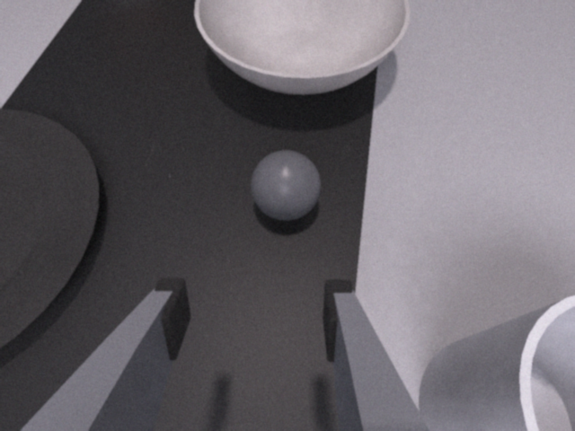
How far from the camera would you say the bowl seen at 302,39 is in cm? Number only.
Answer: 31.2
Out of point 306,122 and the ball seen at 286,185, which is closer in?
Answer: ball seen at 286,185
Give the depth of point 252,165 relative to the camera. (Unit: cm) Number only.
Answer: 25.5
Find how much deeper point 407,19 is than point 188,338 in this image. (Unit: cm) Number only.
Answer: 5.6
